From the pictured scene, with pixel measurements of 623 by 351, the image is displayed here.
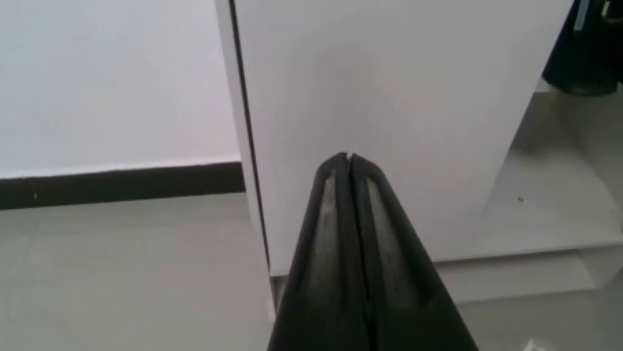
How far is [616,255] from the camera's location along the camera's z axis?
69.2 cm

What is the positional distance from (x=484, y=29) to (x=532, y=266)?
0.530 meters

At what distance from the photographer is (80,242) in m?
0.769

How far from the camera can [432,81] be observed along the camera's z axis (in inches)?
15.50

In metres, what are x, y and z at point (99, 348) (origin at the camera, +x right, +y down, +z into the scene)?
(-0.319, 0.261, 0.659)

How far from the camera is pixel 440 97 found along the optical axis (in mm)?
407

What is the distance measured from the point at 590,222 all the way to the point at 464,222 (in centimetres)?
24.2

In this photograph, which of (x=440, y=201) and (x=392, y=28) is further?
(x=440, y=201)

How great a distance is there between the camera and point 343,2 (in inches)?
13.16

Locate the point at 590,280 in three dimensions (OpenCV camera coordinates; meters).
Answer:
(0.475, 0.178, 0.751)

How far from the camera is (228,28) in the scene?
13.13 inches

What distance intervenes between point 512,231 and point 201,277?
0.488 meters

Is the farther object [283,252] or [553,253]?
[553,253]

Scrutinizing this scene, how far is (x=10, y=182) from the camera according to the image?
76.1 centimetres

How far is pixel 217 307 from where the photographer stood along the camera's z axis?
2.307 ft

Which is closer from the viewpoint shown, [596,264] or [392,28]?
[392,28]

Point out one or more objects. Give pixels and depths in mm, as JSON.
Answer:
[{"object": "closed door", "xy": [409, 73], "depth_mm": 385}]

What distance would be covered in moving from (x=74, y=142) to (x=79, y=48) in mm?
175
